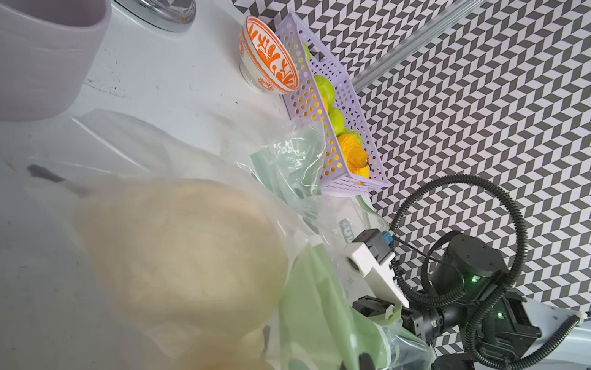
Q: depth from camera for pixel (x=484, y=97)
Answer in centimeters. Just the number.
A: 63.8
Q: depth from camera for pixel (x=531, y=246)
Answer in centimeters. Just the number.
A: 53.2
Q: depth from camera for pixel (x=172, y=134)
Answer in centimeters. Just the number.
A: 31.1
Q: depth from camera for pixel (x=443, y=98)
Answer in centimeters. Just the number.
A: 70.2
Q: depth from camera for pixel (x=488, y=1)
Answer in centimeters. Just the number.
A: 66.0
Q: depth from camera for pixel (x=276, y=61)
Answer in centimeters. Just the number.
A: 49.5
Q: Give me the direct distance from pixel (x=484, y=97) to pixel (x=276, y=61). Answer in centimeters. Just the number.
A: 56.0
